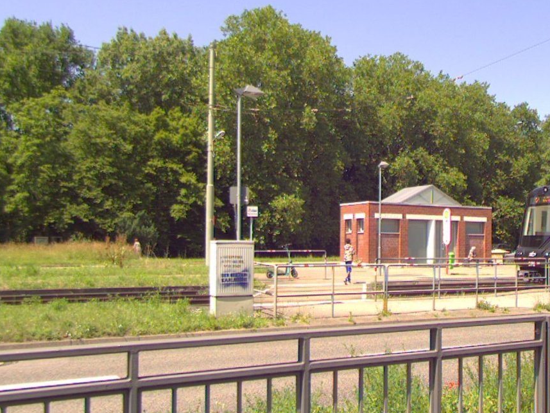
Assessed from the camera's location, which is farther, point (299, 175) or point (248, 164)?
point (299, 175)

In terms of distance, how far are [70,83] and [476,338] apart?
58.2m

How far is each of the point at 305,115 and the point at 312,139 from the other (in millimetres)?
5650

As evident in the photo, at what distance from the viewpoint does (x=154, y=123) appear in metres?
54.1

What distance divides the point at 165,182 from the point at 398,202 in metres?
26.3

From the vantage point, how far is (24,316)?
1067cm

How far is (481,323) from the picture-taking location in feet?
39.4

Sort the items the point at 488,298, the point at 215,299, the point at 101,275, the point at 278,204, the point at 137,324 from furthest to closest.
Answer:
the point at 278,204, the point at 101,275, the point at 488,298, the point at 215,299, the point at 137,324

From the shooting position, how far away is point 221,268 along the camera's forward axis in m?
11.7

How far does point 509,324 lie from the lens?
38.4 feet

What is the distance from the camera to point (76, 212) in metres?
51.0

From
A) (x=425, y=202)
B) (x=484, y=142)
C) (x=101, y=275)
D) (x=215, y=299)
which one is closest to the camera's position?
(x=215, y=299)

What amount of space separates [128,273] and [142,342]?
10729 mm

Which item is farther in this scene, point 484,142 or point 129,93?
point 484,142

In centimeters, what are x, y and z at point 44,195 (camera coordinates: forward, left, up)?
(4907, 1674, 72)

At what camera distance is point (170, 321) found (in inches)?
430

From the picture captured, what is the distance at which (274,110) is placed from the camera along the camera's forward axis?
55.6 metres

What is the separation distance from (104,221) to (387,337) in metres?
41.2

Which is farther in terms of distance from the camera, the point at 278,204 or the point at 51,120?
the point at 51,120

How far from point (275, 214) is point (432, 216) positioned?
22.5 m

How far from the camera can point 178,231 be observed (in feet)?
180

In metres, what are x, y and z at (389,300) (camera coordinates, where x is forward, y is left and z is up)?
(14.45, -2.67, -2.10)

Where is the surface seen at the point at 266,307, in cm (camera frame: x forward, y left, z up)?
(1255, 15, -191)
